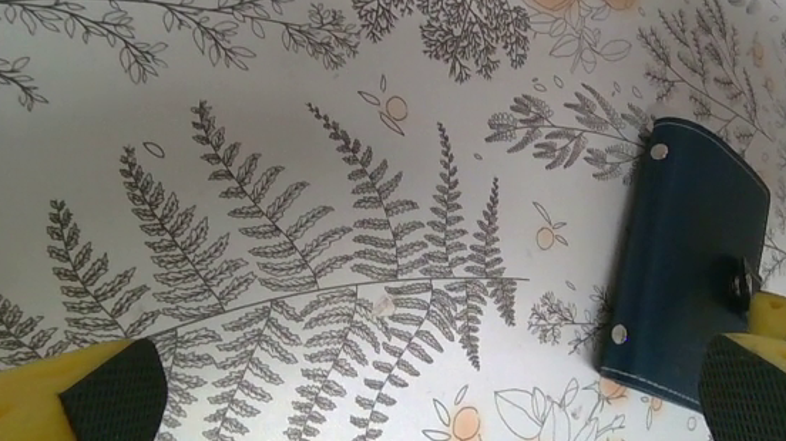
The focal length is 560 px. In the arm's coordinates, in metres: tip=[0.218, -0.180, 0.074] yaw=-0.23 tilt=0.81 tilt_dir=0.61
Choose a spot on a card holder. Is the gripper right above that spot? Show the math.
Card holder: pixel (678, 259)
Going straight down, the gripper lands at: (292, 317)
Error right in the picture ≈ 0.145 m
Error up in the picture ≈ 0.009 m
Picture right, in the arm's axes = (cos(yaw), sin(yaw)) = (cos(-0.23), sin(-0.23)) = (0.974, -0.228)
Picture up, in the arm's axes = (-sin(yaw), cos(yaw)) = (0.228, 0.974)
Move = error right * picture right + error up * picture up = 0.145 * (0.974, -0.228) + 0.009 * (0.228, 0.974) = (0.143, -0.024) m
New position = tip + move = (0.218, -0.180) + (0.143, -0.024) = (0.361, -0.204) m
Length of the move = sqrt(0.143^2 + (-0.024)^2) = 0.145 m
Lined up (within 0.02 m)? 0.145 >= 0.02, so no
